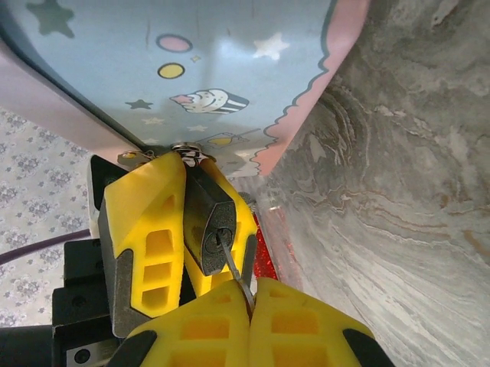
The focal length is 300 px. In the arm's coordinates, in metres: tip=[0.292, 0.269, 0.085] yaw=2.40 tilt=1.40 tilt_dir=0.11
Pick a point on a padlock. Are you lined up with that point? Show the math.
Padlock: at (208, 222)
Where the gripper would land, going straight down: (444, 238)
Error right in the image ≈ -0.028 m
Error up in the image ≈ -0.007 m (measured in the arm's xy plane; from this camera angle, the point appears above the landing spot)
Image right, in the arm's axes = (cos(yaw), sin(yaw)) = (cos(2.40), sin(2.40)) = (-0.737, 0.675)
Image up, in the arm's axes = (-sin(yaw), cos(yaw)) = (-0.675, -0.737)
Move = error right × image right + error up × image up = -0.028 × (-0.737, 0.675) + (-0.007) × (-0.675, -0.737) = (0.025, -0.014) m
Goal = tip + move = (0.292, 0.269) + (0.025, -0.014) = (0.317, 0.255) m
Distance to move = √(0.025² + (-0.014)²) = 0.029 m
Lined up (within 0.02 m)? 0.029 ≥ 0.02, so no
